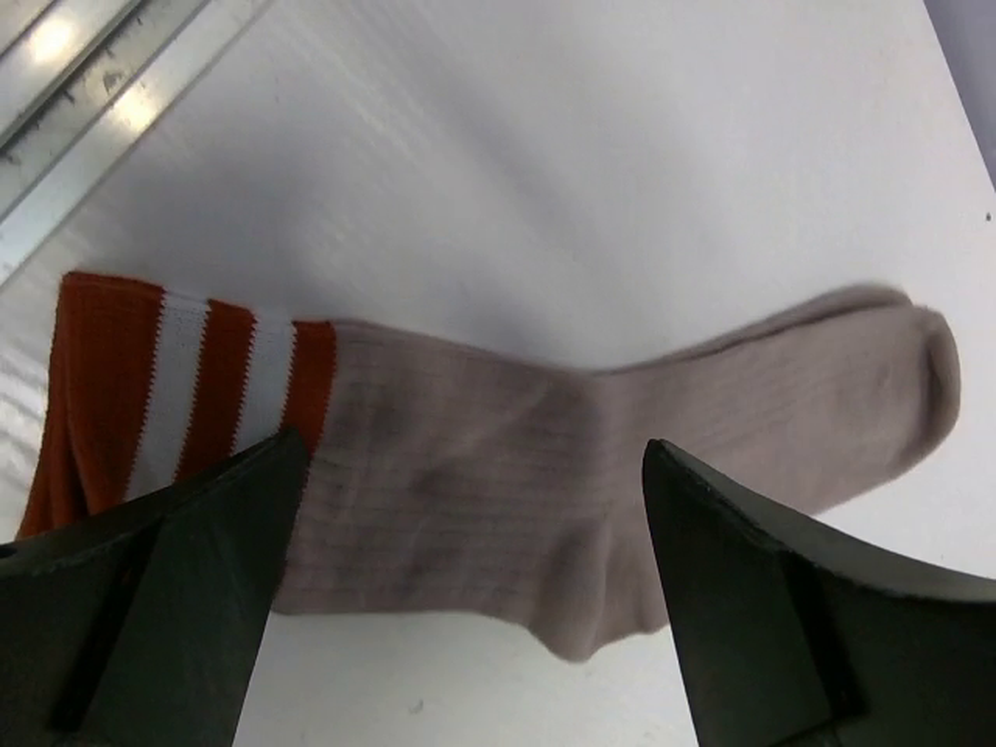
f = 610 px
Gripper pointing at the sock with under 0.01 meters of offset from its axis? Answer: no
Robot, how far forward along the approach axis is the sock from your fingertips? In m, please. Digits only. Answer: 0.005
